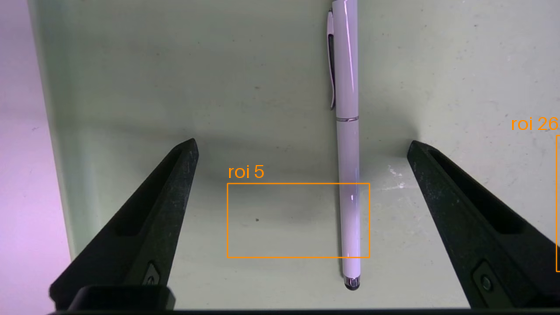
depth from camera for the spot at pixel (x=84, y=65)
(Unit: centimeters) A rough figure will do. It's 12 cm away.
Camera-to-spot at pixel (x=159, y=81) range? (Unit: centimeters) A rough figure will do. The camera is 12 cm from the spot at pixel (x=159, y=81).
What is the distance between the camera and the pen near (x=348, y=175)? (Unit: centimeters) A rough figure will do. 13 cm or so.
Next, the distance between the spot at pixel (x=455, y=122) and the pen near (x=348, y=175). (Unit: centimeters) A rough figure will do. About 5 cm.
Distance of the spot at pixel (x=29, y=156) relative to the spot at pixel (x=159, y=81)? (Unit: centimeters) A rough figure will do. About 8 cm, straight-line.
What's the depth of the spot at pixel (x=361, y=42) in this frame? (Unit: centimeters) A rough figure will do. About 11 cm from the camera.
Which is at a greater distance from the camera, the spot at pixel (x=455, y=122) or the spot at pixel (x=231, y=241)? It's the spot at pixel (x=231, y=241).
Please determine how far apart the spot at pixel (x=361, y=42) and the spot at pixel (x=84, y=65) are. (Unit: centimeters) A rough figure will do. About 12 cm apart.
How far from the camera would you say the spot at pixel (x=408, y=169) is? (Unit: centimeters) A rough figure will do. That's 13 cm.
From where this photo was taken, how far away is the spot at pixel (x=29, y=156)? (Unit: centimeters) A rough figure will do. Approximately 13 cm.
